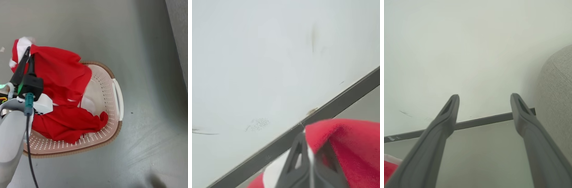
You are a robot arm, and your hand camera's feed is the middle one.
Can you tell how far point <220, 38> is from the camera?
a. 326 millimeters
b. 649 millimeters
a
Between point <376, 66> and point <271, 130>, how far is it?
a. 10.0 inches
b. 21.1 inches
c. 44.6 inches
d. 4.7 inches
a
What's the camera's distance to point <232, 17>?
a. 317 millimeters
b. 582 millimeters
a
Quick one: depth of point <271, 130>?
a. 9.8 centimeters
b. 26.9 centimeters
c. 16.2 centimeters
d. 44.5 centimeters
d
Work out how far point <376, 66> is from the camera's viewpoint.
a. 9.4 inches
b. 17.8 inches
b
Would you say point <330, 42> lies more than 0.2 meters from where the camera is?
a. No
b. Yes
b
